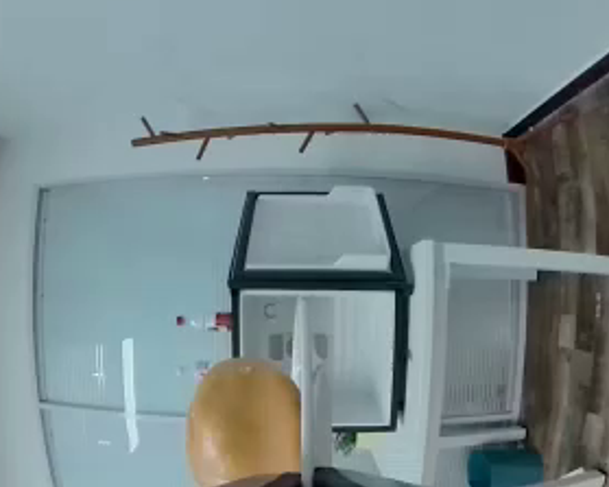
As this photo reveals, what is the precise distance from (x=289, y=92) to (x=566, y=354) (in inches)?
58.67

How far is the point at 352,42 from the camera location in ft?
3.284

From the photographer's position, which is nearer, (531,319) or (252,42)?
(252,42)

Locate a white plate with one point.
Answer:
[304,389]

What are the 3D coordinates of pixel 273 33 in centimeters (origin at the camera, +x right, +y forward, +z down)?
(-9.5, 97.4, -65.3)

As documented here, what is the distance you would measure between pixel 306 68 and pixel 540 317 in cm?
135.4

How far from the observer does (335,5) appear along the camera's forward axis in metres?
0.851

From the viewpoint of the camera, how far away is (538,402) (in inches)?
43.58

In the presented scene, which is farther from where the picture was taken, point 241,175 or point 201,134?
point 241,175

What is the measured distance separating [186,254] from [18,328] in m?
0.960

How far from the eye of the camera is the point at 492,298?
131.4 centimetres

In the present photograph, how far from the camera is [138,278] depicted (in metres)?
1.339

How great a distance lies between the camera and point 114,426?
4.056 ft

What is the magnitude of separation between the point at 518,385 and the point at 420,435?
2.923ft

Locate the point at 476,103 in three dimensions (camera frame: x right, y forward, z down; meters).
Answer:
(0.700, 1.265, -0.602)

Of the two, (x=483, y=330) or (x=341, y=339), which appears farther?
(x=483, y=330)

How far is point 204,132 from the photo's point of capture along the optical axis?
119.1 cm

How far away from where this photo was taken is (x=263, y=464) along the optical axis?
11.2 centimetres
